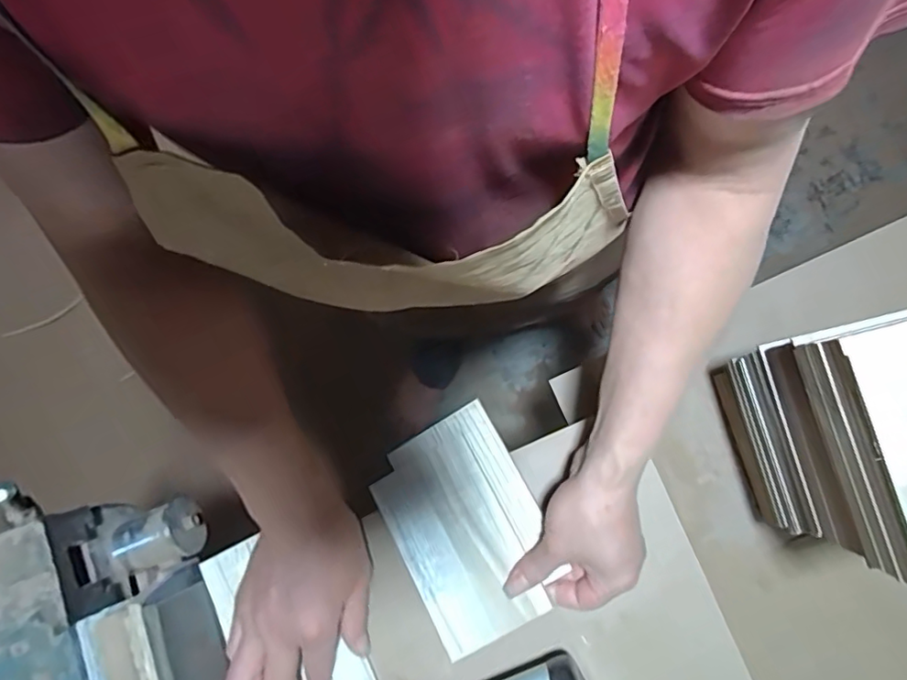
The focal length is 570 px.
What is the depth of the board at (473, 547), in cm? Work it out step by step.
Edges: (420, 433), (516, 628)
Actual size ≈ 18.3 cm
Size in pixels = √((516 − 420)² + (628 − 433)²) = 217 px
Distance from the camera = focal length × actual size / size in pixels = 570 × 18.3 / 217 = 48.1 cm
